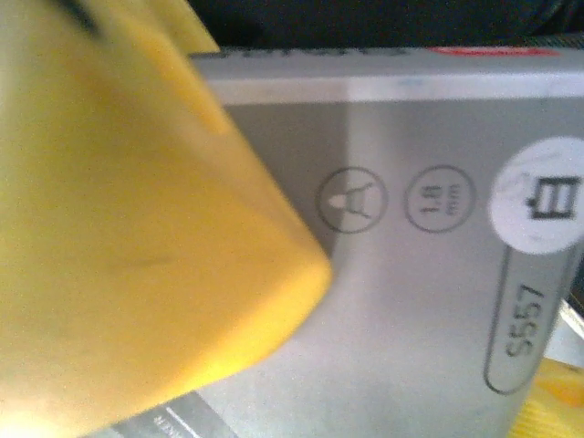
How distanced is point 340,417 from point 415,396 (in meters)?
0.014

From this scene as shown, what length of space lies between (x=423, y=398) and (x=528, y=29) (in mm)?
199

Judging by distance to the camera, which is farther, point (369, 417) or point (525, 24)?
point (525, 24)

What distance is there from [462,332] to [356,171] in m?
0.033

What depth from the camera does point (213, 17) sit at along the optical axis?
0.174 meters

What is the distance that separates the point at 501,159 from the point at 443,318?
26mm

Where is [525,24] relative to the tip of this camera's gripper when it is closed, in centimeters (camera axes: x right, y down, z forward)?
(11.8, -13.6, 8.7)

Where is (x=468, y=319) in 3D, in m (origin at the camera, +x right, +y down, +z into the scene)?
(0.029, 0.016, 0.058)

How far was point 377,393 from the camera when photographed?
6.1cm

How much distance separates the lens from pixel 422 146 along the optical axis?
4.9cm

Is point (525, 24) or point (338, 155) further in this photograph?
point (525, 24)

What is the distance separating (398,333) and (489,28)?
194mm

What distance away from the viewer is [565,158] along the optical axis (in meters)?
0.051

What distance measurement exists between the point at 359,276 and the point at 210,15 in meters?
0.169

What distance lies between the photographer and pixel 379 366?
0.060 metres

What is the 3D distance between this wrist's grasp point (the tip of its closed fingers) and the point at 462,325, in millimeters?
48

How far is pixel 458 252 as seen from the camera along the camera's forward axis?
0.055 meters

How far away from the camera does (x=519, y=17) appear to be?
0.594ft

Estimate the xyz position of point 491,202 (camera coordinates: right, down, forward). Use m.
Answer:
(0.029, -0.003, 0.053)

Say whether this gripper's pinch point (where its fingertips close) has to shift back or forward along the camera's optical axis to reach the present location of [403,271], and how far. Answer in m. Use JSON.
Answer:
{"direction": "back", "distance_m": 0.038}

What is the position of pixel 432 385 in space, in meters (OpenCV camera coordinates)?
(0.024, 0.028, 0.061)

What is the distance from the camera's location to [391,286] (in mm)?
55

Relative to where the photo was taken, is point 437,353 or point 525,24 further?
point 525,24

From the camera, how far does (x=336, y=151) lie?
0.049m
